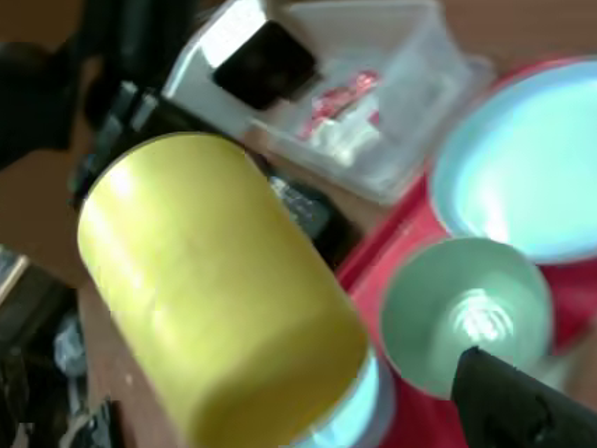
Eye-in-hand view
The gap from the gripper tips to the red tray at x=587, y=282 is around 32.0 cm.
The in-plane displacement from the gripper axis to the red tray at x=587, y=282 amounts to 23.7 cm right and 10.5 cm down.
